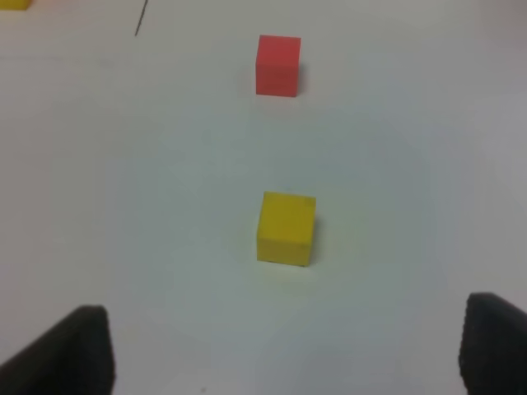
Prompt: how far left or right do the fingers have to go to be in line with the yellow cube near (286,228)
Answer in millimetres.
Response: right: 15 millimetres

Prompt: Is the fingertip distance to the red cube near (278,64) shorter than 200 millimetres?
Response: no

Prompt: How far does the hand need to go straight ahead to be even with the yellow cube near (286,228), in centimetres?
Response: about 22.7 centimetres

